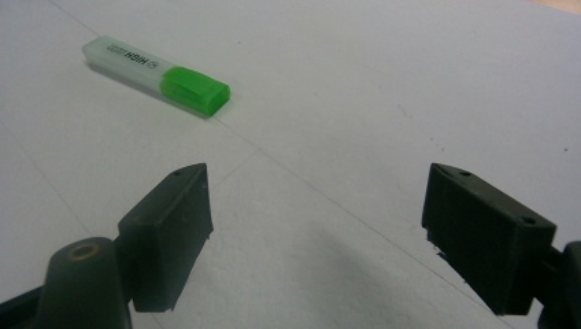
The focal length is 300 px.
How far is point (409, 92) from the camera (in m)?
0.208
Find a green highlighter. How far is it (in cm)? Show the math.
Position in the image: (180, 84)
Edge pixels: (149, 87), (162, 58)
Size in the image = sqrt((162 - 149)**2 + (87 - 58)**2) = 32 px
Real size ~ 2.2 cm
Depth = focal length * real size / size in the image = 300 * 2.2 / 32 = 20.6 cm
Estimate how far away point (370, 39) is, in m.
0.247
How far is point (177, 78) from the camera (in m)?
0.192
